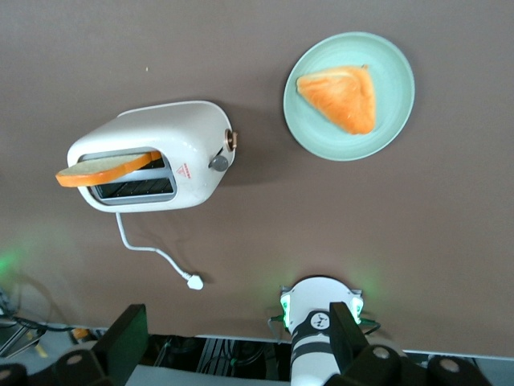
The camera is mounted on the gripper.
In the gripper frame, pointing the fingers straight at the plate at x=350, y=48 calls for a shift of 0.145 metres right and 0.232 metres up.
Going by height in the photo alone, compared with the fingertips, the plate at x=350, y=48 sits higher.
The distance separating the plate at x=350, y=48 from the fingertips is 0.441 metres.
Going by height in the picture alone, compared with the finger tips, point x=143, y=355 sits lower.
